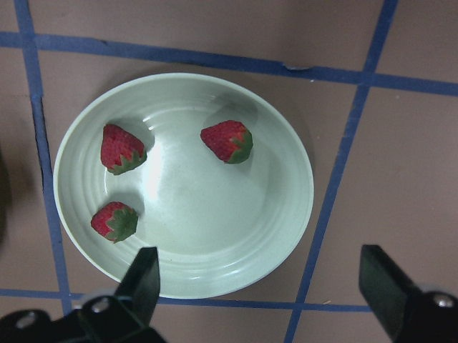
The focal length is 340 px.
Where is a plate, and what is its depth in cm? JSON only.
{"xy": [207, 214], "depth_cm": 28.5}
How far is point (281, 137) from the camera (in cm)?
24.7
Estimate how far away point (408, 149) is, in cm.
27.6
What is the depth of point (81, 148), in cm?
24.1
